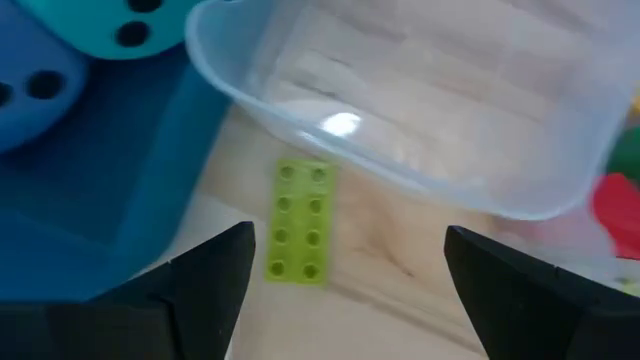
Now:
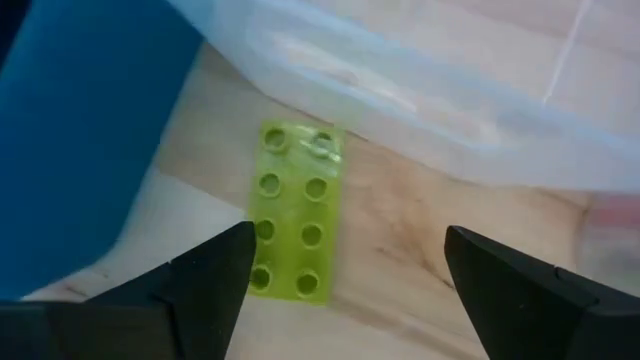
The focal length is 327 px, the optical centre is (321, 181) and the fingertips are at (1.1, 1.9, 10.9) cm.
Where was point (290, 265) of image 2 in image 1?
[299, 259]
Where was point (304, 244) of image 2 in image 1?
[308, 245]
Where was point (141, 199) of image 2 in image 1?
[188, 214]
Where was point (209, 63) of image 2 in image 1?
[237, 115]
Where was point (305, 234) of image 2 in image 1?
[309, 238]
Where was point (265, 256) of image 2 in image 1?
[281, 254]
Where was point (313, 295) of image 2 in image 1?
[314, 279]
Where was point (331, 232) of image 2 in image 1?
[326, 236]
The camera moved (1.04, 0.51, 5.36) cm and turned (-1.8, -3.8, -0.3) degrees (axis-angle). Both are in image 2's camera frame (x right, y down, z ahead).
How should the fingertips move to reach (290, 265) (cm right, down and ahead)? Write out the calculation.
In image 1: (299, 259)
Lens distortion: small
Corrected for the turn = (299, 259) rotated by (1.8, 3.8, 0.3) degrees = (320, 248)
Disparity in x = 320 − 290 = 30 px
Pixels from centre = 320 − 321 = -1 px
Depth = (focal length × move right − pixels from centre × move ahead) / disparity = (327 × 1.04 − (-1) × 5.36) / 30 = (340.08 − (-5.36)) / 30 = 345.44 / 30 = 11.5 cm
Right of the camera = (x − centre x) × depth / focal length = (290 − 321) × 11.5 / 327 = -1.1 cm
Down from the camera = (y − centre y) × depth / focal length = (265 − 181) × 11.5 / 327 = 3.0 cm
Offset = (right, down, depth) − fingertips = (-1.1, 3.0, 11.5) − (1.1, 1.9, 10.9) = (-2.2, 1.1, 0.6) cm
Is that point where the fingertips would close? maybe
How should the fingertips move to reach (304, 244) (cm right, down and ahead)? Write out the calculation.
In image 1: (308, 245)
Lens distortion: small
Corrected for the turn = (308, 245) rotated by (1.8, 3.8, 0.3) degrees = (329, 234)
Disparity in x = 329 − 304 = 25 px
Pixels from centre = 329 − 321 = 8 px
Depth = (focal length × move right − pixels from centre × move ahead) / disparity = (327 × 1.04 − 8 × 5.36) / 25 = (340.08 − 42.88) / 25 = 297.2 / 25 = 11.9 cm
Right of the camera = (x − centre x) × depth / focal length = (304 − 321) × 11.9 / 327 = -0.6 cm
Down from the camera = (y − centre y) × depth / focal length = (244 − 181) × 11.9 / 327 = 2.3 cm
Offset = (right, down, depth) − fingertips = (-0.6, 2.3, 11.9) − (1.1, 1.9, 10.9) = (-1.7, 0.4, 1.0) cm
Is that point where the fingertips would close? maybe
